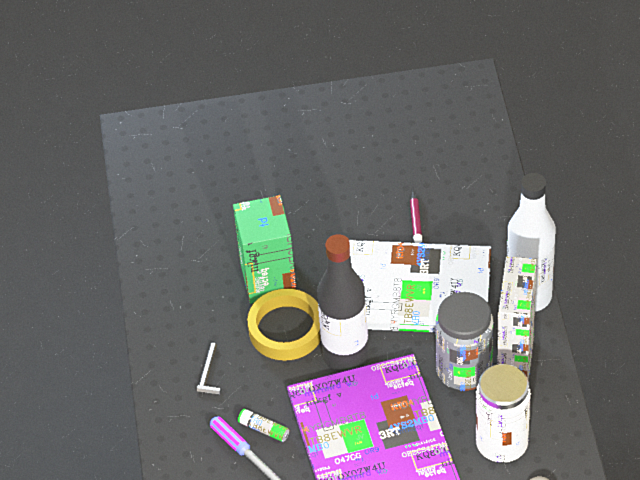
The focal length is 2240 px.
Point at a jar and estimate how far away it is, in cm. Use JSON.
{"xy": [502, 413], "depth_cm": 269.6}
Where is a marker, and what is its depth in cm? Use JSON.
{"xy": [415, 218], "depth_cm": 301.8}
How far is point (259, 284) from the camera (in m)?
2.93
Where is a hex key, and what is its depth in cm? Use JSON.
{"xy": [206, 373], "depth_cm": 288.2}
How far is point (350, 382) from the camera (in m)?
2.85
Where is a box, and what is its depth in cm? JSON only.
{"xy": [264, 246], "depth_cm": 286.8}
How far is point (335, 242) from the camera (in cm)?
272.0
